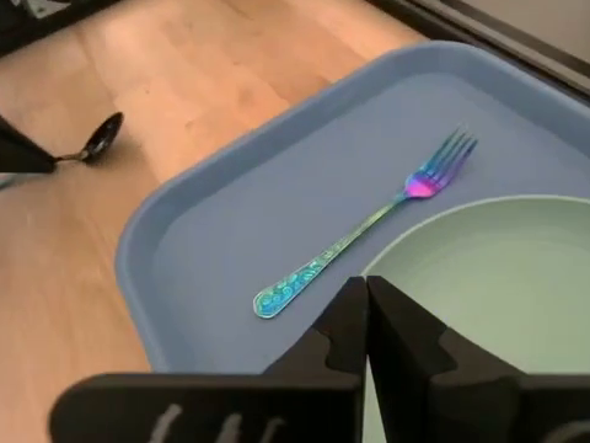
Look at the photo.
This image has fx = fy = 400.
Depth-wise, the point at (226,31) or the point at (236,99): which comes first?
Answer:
the point at (236,99)
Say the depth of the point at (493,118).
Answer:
~12.6 inches
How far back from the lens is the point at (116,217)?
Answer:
~13.9 inches
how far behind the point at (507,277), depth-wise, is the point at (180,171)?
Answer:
~4.7 inches
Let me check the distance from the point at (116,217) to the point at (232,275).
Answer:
~5.1 inches
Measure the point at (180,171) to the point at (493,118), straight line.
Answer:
~10.9 inches
